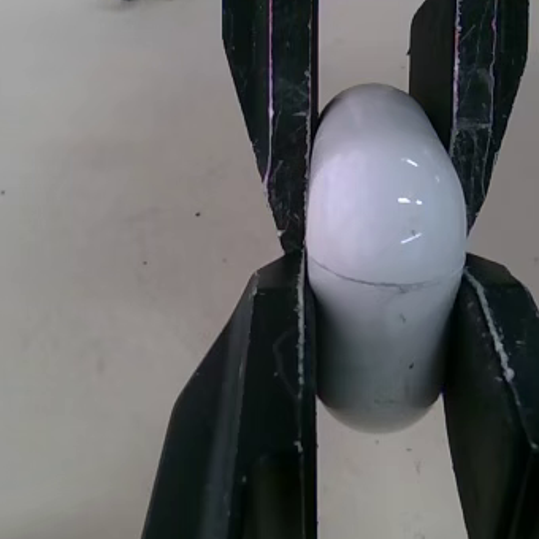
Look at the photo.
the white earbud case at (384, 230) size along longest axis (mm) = 50
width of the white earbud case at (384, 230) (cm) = 1.9
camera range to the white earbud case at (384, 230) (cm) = 7.1
